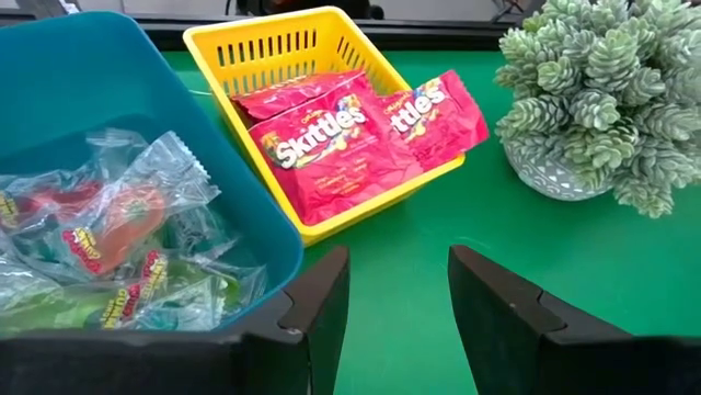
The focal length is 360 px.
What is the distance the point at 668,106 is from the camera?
187mm

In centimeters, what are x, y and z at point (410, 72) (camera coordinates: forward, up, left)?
(33.5, 12.1, -5.4)

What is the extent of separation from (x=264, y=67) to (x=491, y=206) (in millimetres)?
200

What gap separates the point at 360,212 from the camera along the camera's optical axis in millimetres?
177

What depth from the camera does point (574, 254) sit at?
26.8 centimetres

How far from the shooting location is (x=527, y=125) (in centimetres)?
21.3

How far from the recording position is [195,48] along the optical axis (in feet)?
0.681

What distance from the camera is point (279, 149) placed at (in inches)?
7.97

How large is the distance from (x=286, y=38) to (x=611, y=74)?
20.3cm

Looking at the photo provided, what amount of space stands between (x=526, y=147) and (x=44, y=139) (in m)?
0.305

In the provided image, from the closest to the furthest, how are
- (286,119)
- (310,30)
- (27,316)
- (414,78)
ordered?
(27,316)
(286,119)
(310,30)
(414,78)

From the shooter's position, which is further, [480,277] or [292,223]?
[292,223]

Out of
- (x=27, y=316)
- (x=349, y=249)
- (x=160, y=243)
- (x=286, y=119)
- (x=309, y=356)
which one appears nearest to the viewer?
(x=309, y=356)

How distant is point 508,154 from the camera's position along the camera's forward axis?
0.269 metres

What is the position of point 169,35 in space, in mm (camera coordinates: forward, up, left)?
(274, 129, 144)

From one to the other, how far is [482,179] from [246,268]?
0.639 ft

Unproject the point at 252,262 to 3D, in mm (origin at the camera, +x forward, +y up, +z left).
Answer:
(199, -34, 57)

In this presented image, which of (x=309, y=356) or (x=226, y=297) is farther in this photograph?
(x=226, y=297)

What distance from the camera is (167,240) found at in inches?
7.34

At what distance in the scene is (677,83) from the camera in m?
0.183

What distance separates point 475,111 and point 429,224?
0.274ft

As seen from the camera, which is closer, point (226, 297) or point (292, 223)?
point (292, 223)

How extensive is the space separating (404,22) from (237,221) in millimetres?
261
